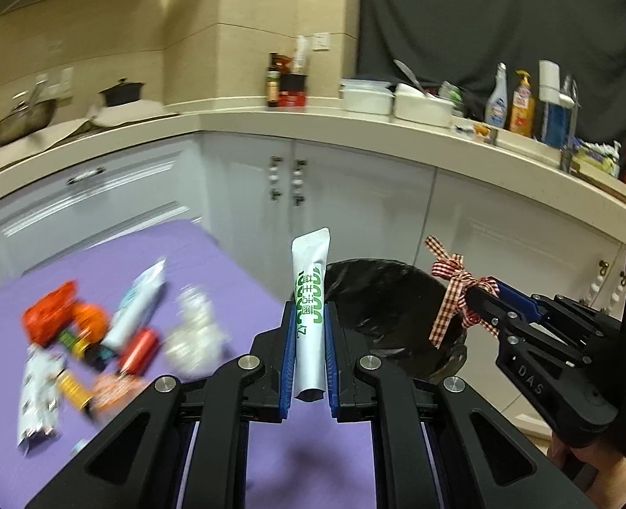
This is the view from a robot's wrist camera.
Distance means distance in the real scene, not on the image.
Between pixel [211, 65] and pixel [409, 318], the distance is 104.9 cm.
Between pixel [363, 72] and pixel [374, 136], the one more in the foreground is pixel [374, 136].
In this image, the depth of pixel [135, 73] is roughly 86.9 cm.
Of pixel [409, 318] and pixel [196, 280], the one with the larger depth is pixel [409, 318].
